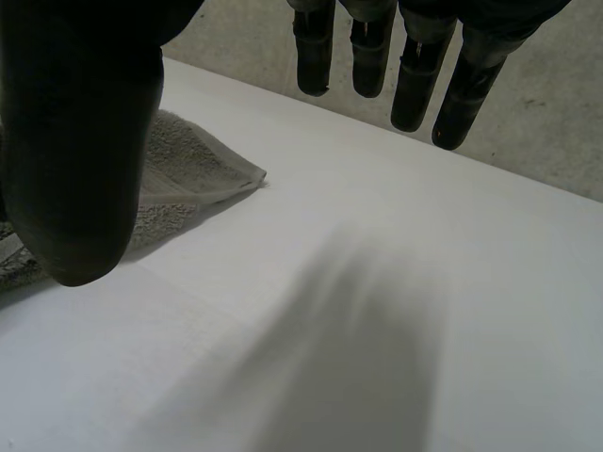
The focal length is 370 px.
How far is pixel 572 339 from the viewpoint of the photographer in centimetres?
25.7

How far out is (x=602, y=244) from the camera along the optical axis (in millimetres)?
421

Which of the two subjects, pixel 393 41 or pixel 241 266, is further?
pixel 393 41

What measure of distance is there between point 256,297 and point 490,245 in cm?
24.7

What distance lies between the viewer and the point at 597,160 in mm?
552

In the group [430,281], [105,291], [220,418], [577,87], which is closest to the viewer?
[220,418]

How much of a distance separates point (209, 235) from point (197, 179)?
7.2 centimetres

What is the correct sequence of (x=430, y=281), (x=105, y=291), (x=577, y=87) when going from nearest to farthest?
1. (x=105, y=291)
2. (x=430, y=281)
3. (x=577, y=87)

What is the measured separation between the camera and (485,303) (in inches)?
10.65

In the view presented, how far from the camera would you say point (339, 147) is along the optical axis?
514 millimetres

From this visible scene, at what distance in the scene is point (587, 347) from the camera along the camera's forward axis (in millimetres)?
254

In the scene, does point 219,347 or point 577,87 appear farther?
point 577,87

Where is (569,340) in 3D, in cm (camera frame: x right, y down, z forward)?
(18.8, 8.2, 25.5)

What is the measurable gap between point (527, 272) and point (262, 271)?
0.780ft

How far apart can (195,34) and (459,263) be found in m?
0.714

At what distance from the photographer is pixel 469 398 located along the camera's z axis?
7.81 inches

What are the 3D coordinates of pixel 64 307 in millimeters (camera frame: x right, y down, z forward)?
(-121, 44, 191)

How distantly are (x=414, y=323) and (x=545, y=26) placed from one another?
0.520 metres

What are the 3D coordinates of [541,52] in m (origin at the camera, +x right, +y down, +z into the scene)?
(0.351, -0.247, 0.531)

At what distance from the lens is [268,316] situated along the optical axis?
213mm

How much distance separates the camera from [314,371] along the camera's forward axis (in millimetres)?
189

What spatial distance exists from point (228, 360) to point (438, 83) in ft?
1.895

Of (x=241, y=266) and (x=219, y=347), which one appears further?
(x=241, y=266)
